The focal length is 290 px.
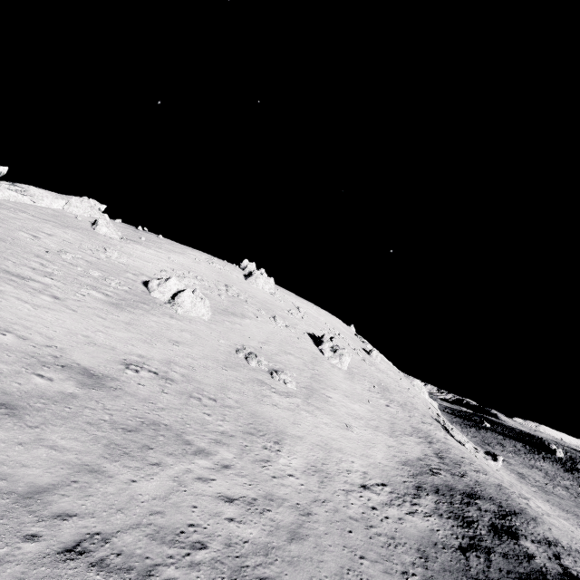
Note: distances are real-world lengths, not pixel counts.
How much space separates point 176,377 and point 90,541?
11165mm

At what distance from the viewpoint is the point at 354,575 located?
1122cm

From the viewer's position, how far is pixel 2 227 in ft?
89.0

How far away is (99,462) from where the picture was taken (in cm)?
1072

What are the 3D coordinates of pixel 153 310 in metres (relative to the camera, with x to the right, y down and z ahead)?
(-12.82, 1.92, 27.25)

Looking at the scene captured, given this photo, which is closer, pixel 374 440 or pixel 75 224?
pixel 374 440

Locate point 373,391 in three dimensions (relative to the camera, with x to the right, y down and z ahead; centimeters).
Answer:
(1223, 1488, 4231)

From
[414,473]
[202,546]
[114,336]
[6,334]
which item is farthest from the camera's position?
[414,473]

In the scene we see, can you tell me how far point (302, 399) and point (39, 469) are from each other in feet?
66.2

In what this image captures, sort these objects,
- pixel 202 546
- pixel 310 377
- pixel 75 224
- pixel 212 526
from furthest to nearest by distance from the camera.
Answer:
pixel 75 224, pixel 310 377, pixel 212 526, pixel 202 546

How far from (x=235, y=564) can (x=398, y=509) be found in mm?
12536

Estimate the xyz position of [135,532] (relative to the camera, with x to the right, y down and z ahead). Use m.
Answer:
(-4.76, 7.46, 8.93)

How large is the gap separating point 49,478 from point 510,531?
26.7 meters

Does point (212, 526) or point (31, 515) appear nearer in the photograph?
point (31, 515)

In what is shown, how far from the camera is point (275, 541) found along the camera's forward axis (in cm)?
1108

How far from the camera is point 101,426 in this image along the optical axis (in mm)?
12320

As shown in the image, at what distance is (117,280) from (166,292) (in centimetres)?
466

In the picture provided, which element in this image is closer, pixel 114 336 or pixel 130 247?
pixel 114 336

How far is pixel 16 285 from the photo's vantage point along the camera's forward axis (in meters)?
19.6

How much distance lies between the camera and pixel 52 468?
31.7 feet

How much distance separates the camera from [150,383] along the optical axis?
55.7 feet

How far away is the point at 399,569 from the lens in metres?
12.6

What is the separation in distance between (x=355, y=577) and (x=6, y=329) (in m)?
19.8
